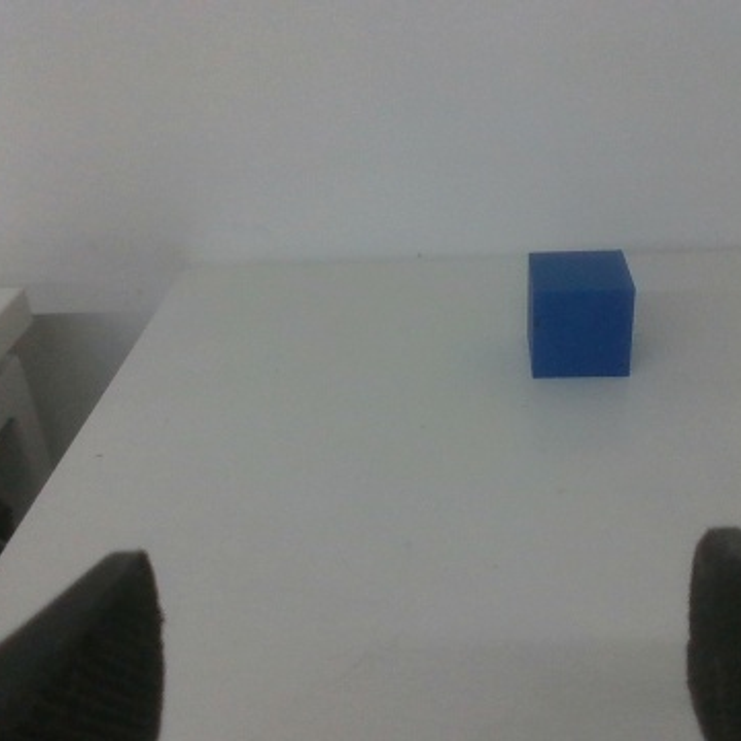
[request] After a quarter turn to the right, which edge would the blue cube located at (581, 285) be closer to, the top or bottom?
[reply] Bottom.
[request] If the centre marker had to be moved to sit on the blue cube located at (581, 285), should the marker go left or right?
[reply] Right.
